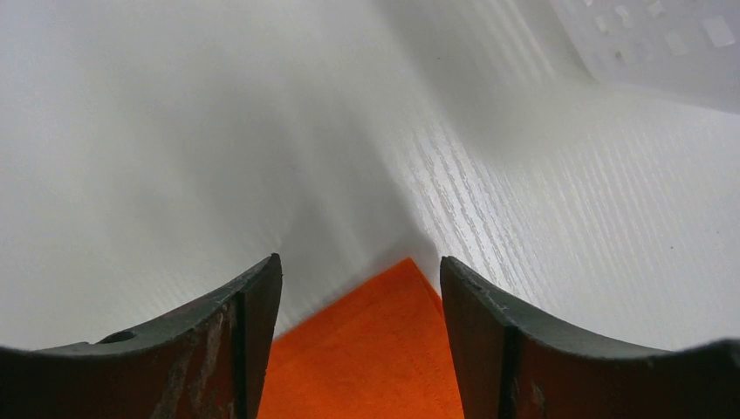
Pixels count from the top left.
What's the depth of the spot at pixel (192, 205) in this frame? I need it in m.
0.149 m
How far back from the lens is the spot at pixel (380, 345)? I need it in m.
0.161 m
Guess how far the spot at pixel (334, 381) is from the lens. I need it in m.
0.162 m
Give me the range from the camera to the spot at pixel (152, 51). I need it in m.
0.140 m
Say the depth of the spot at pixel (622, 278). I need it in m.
0.163 m
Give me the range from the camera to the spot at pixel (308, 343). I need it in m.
0.159 m
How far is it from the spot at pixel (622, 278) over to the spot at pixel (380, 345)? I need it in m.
0.109 m
